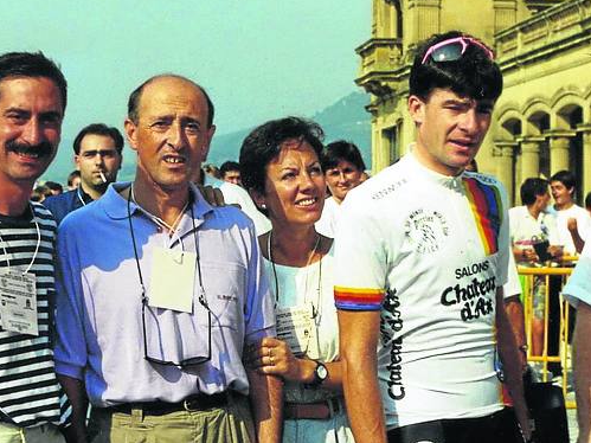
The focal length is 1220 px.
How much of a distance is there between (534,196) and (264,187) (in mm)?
9465

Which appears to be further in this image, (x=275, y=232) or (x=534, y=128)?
(x=534, y=128)

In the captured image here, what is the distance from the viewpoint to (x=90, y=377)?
414 cm

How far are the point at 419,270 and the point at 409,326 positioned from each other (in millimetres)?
193

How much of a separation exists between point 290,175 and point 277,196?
97 millimetres

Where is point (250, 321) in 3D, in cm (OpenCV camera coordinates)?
(-16, 36, 438)

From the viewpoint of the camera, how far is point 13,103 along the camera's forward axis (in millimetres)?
4063

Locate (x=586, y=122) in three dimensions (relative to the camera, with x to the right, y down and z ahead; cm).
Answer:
(641, -218, 2673)

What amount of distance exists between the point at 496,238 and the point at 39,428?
1725 mm

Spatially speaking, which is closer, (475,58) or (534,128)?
(475,58)

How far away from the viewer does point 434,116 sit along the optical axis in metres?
4.26

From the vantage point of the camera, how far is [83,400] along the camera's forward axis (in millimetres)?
4175

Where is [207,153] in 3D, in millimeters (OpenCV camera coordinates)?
(-329, -256, 4595)

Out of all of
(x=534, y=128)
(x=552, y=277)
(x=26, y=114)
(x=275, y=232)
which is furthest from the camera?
(x=534, y=128)

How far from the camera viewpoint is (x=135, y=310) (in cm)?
409

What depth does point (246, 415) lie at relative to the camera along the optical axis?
4.29m

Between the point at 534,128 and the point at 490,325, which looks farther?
the point at 534,128

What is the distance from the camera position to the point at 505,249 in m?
4.51

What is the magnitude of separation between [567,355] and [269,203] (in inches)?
316

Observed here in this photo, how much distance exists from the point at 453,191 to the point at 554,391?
109 centimetres

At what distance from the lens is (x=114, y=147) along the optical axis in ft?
26.6

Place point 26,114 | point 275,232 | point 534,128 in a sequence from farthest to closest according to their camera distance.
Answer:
point 534,128 → point 275,232 → point 26,114

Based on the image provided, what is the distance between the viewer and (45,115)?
410 cm
